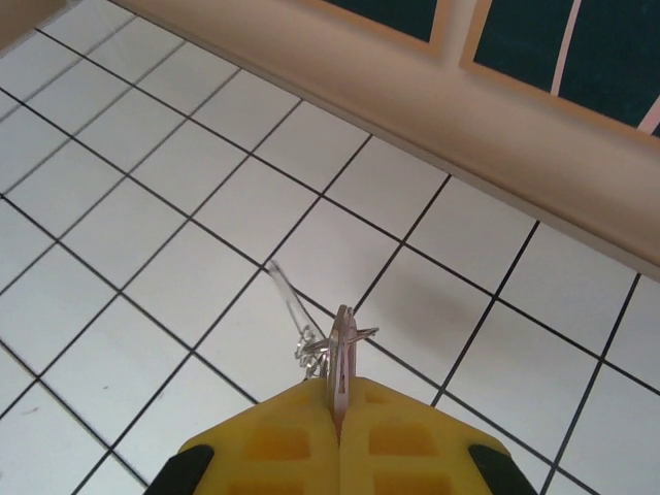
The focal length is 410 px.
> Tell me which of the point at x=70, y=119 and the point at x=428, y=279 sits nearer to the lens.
the point at x=428, y=279
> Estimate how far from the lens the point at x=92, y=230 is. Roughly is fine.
approx. 43 centimeters
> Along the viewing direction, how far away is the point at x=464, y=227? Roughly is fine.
approx. 41 centimeters
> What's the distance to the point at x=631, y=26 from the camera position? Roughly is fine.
approx. 26 centimeters
